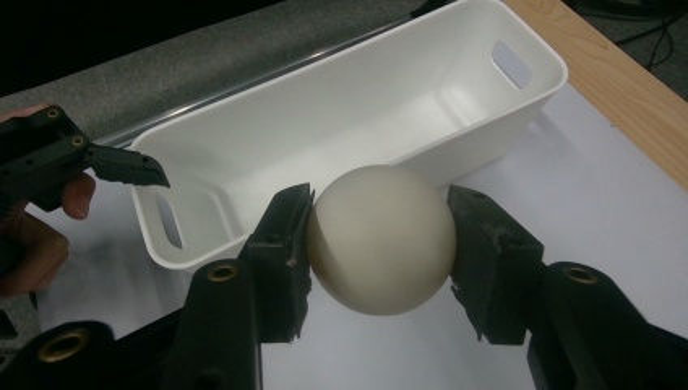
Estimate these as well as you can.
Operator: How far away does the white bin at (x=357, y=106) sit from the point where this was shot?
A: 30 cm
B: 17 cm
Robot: A
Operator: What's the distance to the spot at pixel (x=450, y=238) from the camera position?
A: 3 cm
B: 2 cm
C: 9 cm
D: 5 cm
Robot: C
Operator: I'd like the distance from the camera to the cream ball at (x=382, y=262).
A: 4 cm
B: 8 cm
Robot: B
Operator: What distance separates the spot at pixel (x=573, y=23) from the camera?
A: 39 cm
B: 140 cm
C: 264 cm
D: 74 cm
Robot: A
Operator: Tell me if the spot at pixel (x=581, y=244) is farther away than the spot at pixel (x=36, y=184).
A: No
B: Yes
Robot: B
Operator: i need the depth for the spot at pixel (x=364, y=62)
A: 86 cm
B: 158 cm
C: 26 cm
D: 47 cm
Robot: C
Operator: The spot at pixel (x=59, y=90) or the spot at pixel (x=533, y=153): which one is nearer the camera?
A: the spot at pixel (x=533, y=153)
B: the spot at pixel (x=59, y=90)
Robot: A
